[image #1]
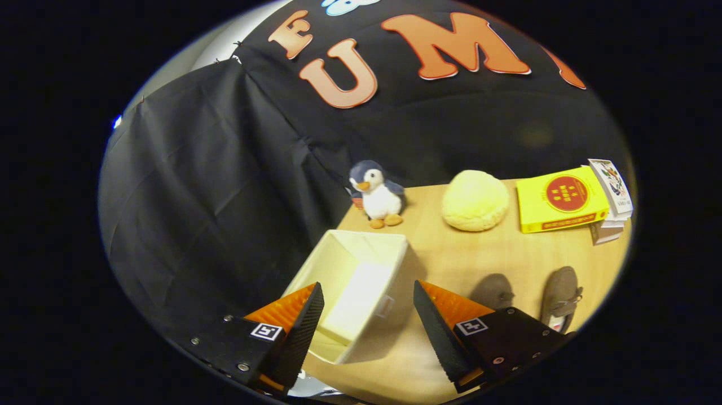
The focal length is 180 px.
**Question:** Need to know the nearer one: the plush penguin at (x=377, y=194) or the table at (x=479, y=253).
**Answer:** the table

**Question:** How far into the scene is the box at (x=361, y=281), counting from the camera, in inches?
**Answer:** ~17.4 inches

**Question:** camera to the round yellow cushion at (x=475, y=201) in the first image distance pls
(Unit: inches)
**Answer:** ~13.8 inches

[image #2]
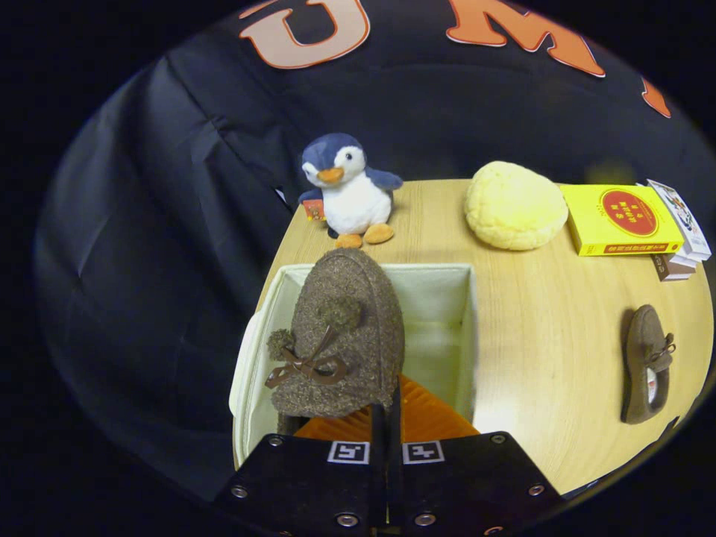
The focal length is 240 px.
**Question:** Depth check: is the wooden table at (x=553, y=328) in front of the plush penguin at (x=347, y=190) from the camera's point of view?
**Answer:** yes

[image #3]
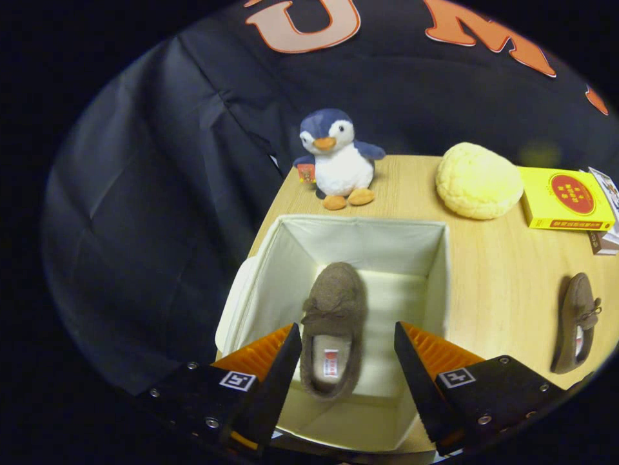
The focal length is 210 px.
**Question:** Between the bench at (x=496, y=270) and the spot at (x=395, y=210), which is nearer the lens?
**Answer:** the bench at (x=496, y=270)

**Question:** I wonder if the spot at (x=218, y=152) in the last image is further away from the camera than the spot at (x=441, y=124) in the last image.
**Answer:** yes

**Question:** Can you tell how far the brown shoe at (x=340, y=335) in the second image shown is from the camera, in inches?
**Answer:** ~4.8 inches

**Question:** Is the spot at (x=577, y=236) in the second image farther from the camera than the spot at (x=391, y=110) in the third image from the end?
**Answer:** no

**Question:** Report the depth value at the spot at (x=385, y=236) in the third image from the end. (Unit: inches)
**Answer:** ~12.5 inches

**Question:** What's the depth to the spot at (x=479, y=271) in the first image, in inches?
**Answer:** ~13.0 inches

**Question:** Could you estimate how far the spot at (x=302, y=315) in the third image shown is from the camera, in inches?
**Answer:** ~12.3 inches

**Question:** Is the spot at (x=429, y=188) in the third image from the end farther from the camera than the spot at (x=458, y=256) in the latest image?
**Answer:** yes

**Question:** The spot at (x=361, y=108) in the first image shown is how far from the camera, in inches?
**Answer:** ~24.2 inches

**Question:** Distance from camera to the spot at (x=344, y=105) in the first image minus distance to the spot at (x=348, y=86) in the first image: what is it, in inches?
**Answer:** ~3.4 inches

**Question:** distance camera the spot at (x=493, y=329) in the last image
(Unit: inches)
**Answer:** ~7.9 inches

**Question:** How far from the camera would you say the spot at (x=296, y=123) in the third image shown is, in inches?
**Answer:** ~26.5 inches

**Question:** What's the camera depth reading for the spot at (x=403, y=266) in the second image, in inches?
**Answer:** ~8.4 inches

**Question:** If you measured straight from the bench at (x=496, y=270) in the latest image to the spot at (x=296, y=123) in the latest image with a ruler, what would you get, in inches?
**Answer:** ~30.4 inches

